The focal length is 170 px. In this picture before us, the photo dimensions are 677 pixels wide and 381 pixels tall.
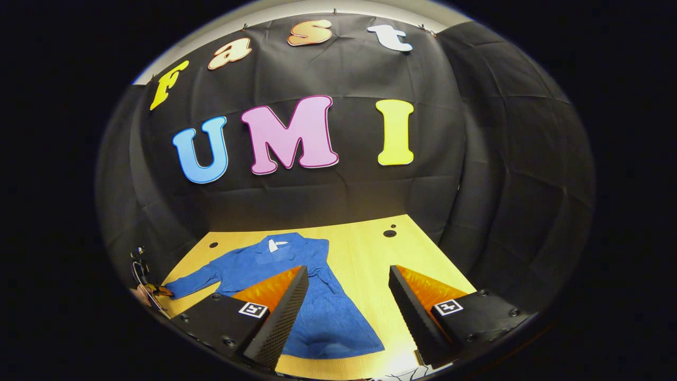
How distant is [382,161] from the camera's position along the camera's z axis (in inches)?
26.05

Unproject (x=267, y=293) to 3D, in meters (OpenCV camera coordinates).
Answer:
(-0.049, 0.076, 0.088)

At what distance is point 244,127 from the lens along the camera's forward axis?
21.01 inches

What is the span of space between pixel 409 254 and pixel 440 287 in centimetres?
49.7

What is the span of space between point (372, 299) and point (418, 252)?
261 millimetres

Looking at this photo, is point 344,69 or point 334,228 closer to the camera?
point 344,69

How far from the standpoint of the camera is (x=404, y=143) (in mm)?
633

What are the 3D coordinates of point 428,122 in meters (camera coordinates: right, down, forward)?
(0.382, -0.357, 0.595)

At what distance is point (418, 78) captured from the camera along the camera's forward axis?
0.504 metres

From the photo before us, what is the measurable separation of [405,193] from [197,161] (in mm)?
983

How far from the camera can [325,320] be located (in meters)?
0.297

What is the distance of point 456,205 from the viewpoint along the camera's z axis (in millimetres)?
734

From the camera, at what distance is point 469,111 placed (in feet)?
1.761

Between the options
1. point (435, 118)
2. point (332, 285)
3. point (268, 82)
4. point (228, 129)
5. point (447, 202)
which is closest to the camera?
point (332, 285)

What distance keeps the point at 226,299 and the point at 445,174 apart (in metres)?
0.878

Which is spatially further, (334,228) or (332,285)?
(334,228)

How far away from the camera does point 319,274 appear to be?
0.473m
